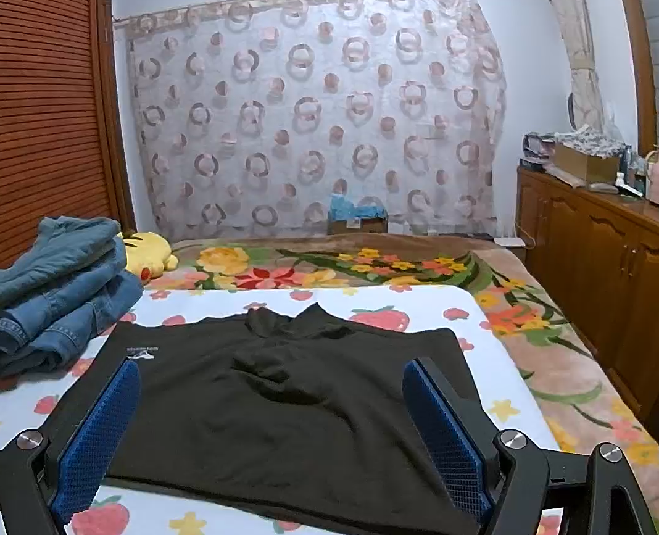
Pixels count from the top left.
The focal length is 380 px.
Pixel <120, 503> is how far from the camera? Use a full sentence.

From where the picture was taken, pixel <120, 503> is about 20.8 centimetres away.

Pixel <469, 136> is how far from the camera? Use a full sentence.

From where the picture was taken, pixel <469, 136> is about 198.9 centimetres away.

Pixel <175, 387> is how far from the camera? Use a full sentence.

From where the picture was taken, pixel <175, 387> is about 33.4 centimetres away.

Pixel <592, 328> is how far from the camera? Use a full sentence.

From where the picture was taken, pixel <592, 328> is about 135.0 centimetres away.

Pixel <384, 190> is how far from the camera? Use a full sentence.

From where the picture was taken, pixel <384, 190> is about 215.7 centimetres away.

Pixel <194, 515> is how far from the camera? Use a full sentence.

From where the picture was taken, pixel <194, 515> is about 21.1 centimetres away.

I want to know how far pixel <375, 401> is from the camera. Use a full sentence.

Relative to the camera, pixel <375, 401> sits at a depth of 30.9 centimetres.

